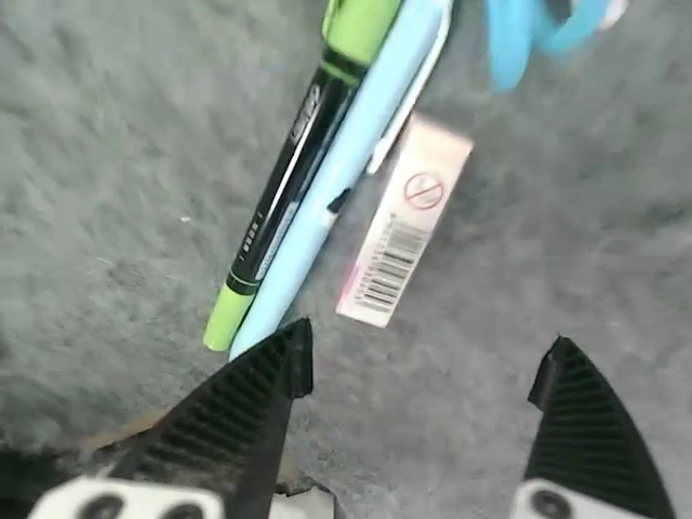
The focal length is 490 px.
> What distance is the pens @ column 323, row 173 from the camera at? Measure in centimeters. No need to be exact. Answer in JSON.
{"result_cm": 13}
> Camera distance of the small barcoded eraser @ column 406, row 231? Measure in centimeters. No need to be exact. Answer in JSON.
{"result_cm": 13}
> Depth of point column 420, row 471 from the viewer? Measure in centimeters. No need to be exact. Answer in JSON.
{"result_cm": 19}
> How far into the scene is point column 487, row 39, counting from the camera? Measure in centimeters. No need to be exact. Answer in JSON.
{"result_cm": 12}
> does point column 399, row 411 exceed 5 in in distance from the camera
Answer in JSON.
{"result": true}
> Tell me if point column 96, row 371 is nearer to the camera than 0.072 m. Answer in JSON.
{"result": false}
